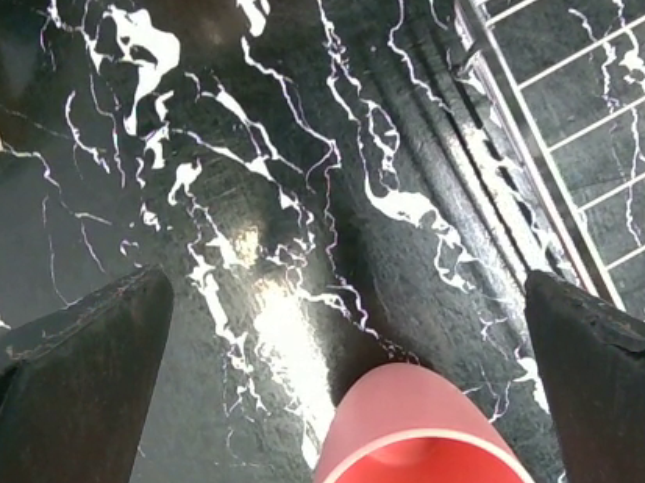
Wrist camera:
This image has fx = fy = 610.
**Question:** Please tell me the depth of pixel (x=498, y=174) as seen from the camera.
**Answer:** 28.0 cm.

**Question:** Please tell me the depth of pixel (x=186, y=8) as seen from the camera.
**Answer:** 27.6 cm.

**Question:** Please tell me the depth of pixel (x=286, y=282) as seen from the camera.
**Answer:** 29.0 cm.

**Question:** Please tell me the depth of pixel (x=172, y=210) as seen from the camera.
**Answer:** 28.8 cm.

